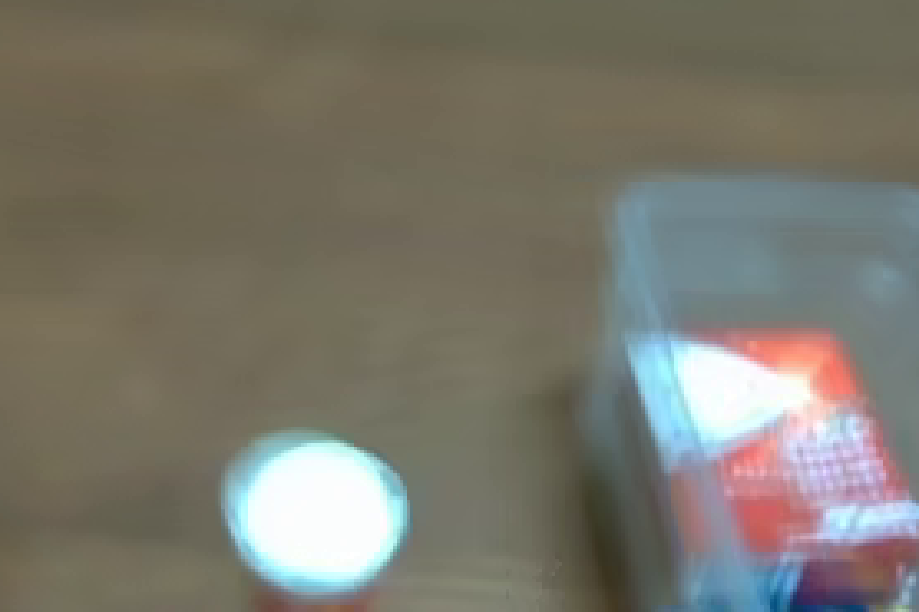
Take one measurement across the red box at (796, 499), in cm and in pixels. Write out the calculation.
True span ≈ 9.8 cm
Endpoints: (754, 333), (823, 606)
Apparent span = sqrt((823 - 754)^2 + (606 - 333)^2) = 282 px
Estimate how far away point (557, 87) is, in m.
0.615
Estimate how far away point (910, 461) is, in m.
0.425
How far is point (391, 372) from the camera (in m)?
0.448
